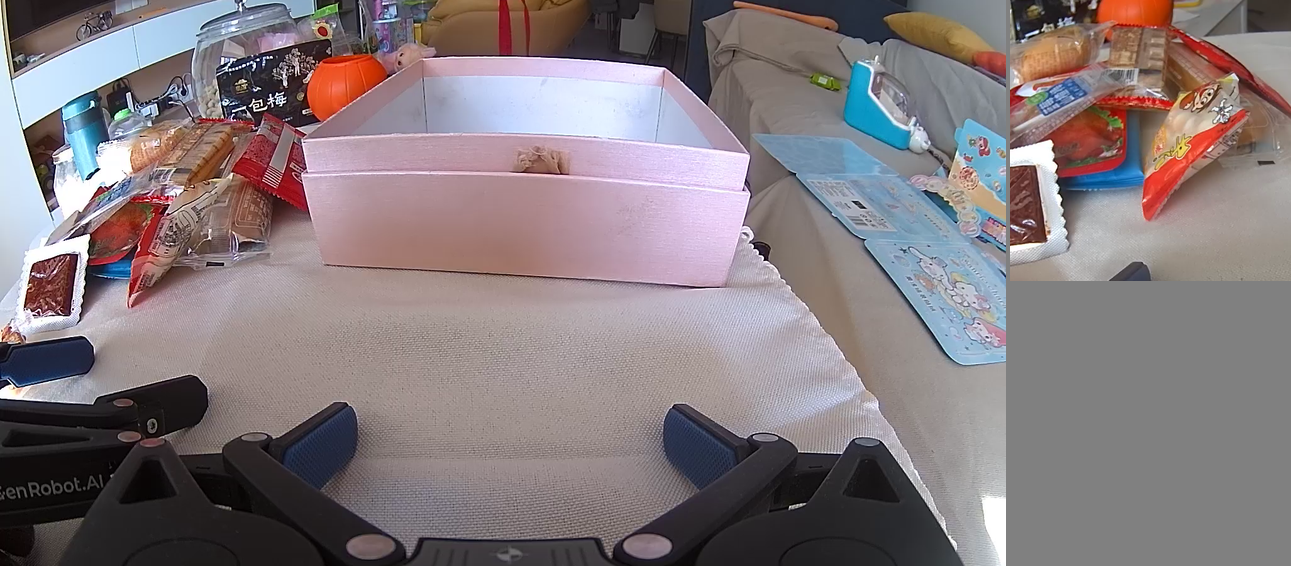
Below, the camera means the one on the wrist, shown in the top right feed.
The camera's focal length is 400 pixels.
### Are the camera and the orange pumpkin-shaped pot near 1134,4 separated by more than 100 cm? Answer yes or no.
no

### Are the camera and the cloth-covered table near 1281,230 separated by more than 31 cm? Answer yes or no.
no

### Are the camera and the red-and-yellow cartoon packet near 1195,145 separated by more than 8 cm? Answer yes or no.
yes

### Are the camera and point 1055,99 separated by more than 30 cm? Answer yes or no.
no

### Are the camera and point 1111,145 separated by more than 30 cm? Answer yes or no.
no

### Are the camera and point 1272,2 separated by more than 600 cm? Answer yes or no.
no

